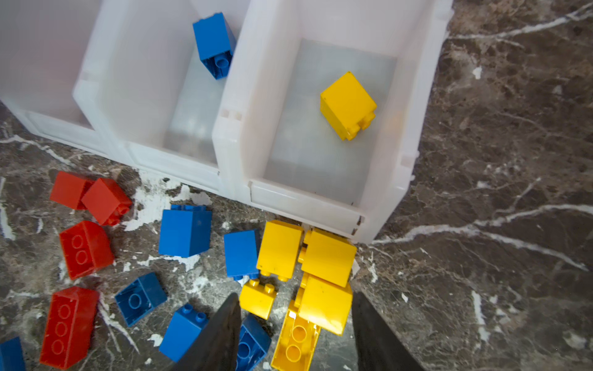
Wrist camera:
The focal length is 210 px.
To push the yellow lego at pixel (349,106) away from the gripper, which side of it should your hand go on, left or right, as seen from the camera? left
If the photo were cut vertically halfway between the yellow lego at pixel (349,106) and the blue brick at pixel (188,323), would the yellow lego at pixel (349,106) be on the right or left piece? right
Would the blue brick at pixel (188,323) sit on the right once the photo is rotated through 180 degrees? yes
